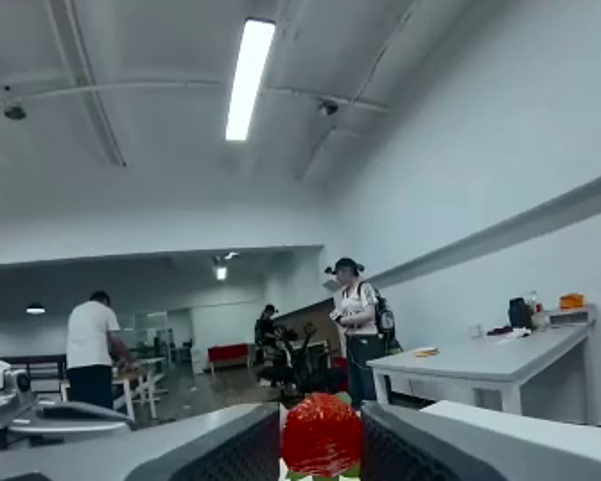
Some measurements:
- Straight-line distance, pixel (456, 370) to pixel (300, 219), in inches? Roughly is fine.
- Best guess: 120 in.
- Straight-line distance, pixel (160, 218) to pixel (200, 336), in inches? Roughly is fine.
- Best guess: 131 in.
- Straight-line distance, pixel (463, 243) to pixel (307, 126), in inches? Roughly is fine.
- Best guess: 87 in.
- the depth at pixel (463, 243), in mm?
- About 1967 mm from the camera.
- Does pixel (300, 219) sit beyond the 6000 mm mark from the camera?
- No.
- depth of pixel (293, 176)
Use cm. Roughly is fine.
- I'd say 401 cm.
